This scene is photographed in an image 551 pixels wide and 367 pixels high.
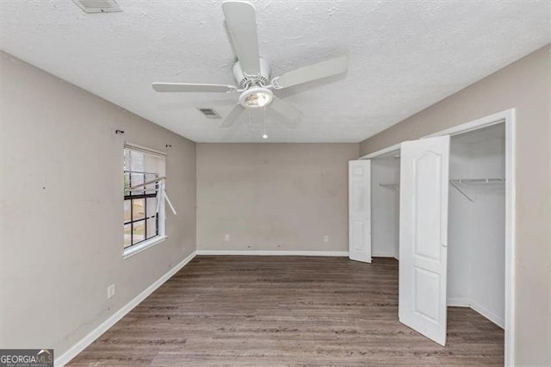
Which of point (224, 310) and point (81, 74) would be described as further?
point (224, 310)

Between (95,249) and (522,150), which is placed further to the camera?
(95,249)

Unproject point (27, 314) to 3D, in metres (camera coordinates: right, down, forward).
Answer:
(-1.87, 0.99, 1.66)

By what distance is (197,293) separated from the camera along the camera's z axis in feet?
10.4

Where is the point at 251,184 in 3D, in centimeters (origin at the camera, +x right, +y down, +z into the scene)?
(-52, 3, 484)

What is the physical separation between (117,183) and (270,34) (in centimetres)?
238

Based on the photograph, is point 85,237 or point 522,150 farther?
point 85,237

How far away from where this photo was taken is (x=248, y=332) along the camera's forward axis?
234 cm

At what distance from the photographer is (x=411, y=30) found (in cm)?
125

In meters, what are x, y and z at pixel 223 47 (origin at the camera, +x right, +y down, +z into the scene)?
(-0.33, -0.86, 1.40)

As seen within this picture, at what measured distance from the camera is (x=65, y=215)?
76.0 inches

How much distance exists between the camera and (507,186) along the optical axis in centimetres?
166

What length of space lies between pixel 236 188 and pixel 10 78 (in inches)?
140

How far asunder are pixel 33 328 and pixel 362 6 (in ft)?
10.2

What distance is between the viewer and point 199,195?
4852 millimetres

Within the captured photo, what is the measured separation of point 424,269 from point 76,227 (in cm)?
344

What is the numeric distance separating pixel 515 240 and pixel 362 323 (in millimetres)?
1644

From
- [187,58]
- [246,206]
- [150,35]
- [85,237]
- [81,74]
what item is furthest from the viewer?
[246,206]

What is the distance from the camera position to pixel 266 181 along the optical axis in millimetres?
4824

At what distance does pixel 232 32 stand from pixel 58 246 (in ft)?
7.38

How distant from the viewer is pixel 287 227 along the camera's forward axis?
15.8 ft

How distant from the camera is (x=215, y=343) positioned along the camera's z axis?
7.14 feet

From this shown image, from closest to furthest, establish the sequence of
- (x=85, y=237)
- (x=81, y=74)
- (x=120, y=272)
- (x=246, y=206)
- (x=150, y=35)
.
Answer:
(x=150, y=35) → (x=81, y=74) → (x=85, y=237) → (x=120, y=272) → (x=246, y=206)
